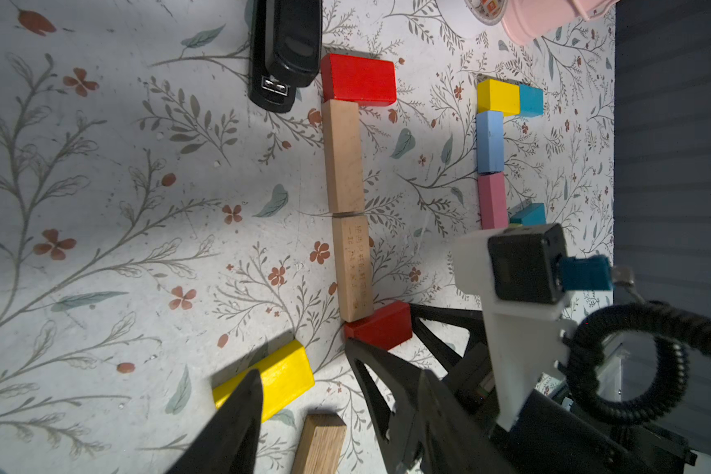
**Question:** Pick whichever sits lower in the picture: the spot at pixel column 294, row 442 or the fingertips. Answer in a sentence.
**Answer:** In the picture, the spot at pixel column 294, row 442 appears lower than the fingertips.

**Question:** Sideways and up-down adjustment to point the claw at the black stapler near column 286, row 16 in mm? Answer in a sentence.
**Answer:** Relative to where the gripper currently aims, the black stapler near column 286, row 16 lies 27 millimeters to the left and 115 millimeters up.

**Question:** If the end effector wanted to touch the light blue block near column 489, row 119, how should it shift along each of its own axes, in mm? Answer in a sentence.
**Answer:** In the end effector's frame, the offset from the fingertips to the light blue block near column 489, row 119 is 158 millimeters to the right, 52 millimeters up and 245 millimeters forward.

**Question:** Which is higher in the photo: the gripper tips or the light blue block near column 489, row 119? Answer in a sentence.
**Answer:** The light blue block near column 489, row 119 is higher in the photo.

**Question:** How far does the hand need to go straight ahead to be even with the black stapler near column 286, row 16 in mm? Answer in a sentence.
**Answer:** Along the gripper's pointing direction, the black stapler near column 286, row 16 lies ahead of the fingertips by 111 millimeters.

